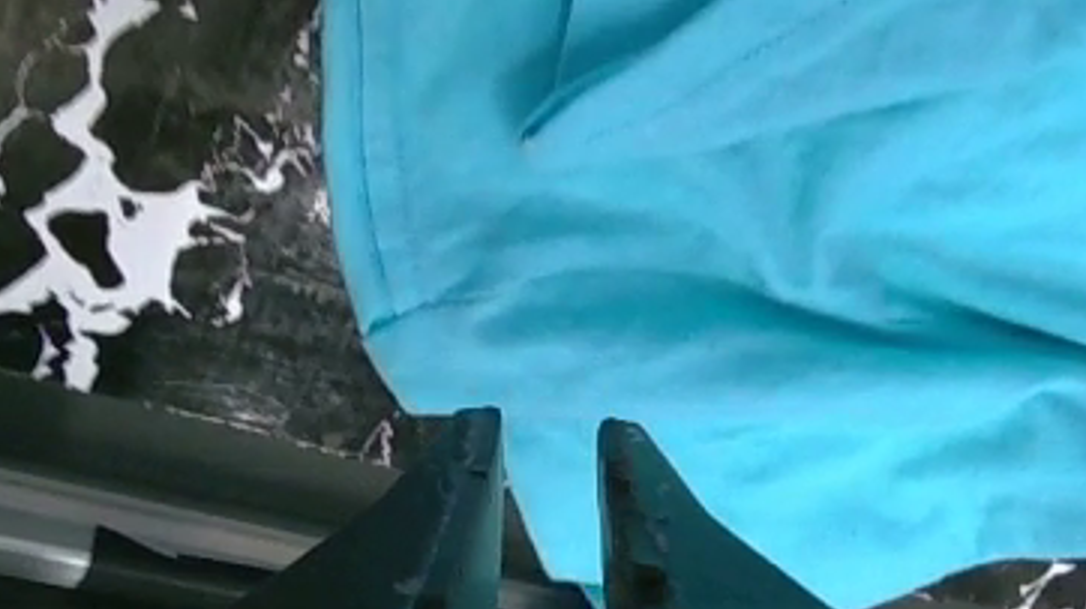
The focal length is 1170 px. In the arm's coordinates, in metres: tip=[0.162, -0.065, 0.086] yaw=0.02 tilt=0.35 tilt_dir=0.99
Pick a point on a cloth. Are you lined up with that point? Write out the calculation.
Cloth: at (925, 49)
Going straight down, the gripper lands at: (472, 174)
Gap right in the image ≈ 0.083 m
Gap up in the image ≈ 0.018 m
Image right, in the arm's axes = (cos(yaw), sin(yaw)) = (cos(0.02), sin(0.02)) = (1.000, 0.020)
Image up, in the arm's axes = (-sin(yaw), cos(yaw)) = (-0.020, 1.000)
Move = gap right × image right + gap up × image up = 0.083 × (1.000, 0.020) + 0.018 × (-0.020, 1.000) = (0.083, 0.020) m
Goal = tip + move = (0.162, -0.065) + (0.083, 0.020) = (0.245, -0.045) m
Length of the move = √(0.083² + 0.020²) = 0.085 m
Lined up (within 0.02 m)? 0.085 ≥ 0.02, so no
